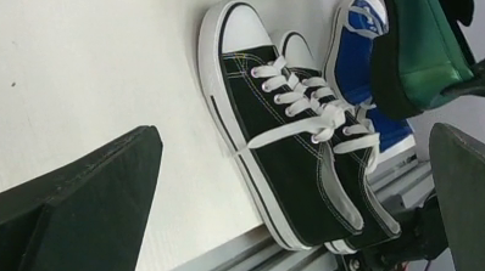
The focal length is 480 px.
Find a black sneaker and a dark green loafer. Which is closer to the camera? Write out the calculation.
Black sneaker: at (277, 136), depth ≈ 43.4 cm
Dark green loafer: at (423, 56), depth ≈ 47.8 cm
Compare the depths: 43.4 < 47.8
Closer: black sneaker
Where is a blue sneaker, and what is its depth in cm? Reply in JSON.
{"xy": [361, 15], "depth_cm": 69.9}
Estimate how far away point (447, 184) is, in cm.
13.1
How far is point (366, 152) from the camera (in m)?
0.49
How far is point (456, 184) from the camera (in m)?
0.12
